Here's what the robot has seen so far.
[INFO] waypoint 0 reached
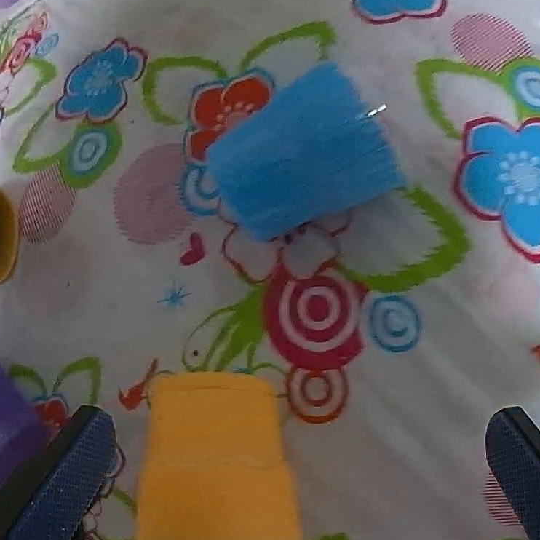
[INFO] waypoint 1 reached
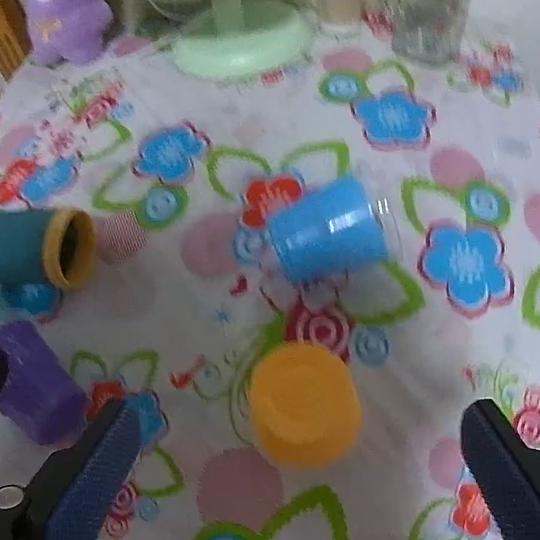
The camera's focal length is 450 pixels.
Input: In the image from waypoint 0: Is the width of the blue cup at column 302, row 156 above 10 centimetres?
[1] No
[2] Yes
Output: 1
